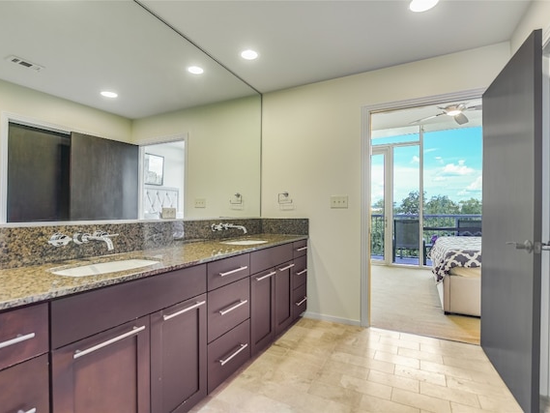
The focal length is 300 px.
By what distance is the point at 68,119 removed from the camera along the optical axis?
1.53 m

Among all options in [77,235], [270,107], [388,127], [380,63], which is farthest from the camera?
[388,127]

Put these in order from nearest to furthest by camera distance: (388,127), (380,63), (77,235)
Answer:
(77,235) < (380,63) < (388,127)

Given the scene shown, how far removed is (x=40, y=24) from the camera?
145cm

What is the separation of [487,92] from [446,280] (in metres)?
1.86

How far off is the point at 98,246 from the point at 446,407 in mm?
2140

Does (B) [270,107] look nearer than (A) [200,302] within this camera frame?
No

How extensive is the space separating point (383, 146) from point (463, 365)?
14.2 feet

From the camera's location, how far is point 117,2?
5.95 feet

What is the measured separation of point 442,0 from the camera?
1.87 meters

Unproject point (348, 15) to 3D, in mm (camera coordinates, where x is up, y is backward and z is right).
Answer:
(1276, -1999, 489)

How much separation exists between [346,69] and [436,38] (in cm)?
73

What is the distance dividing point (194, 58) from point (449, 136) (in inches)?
193

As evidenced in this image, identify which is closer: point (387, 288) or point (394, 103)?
point (394, 103)

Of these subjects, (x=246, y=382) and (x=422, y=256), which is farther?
(x=422, y=256)

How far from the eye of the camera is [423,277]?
4822mm

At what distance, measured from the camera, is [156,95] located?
2.10 meters

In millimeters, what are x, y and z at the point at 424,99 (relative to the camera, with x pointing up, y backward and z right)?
(926, -2595, 1288)

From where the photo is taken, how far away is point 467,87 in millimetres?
2453

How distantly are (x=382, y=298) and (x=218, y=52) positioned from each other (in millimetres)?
3263

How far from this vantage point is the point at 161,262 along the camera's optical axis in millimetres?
1468

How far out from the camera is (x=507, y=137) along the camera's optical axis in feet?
6.07

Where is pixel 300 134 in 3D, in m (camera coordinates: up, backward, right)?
(0.74, -3.08, 0.26)
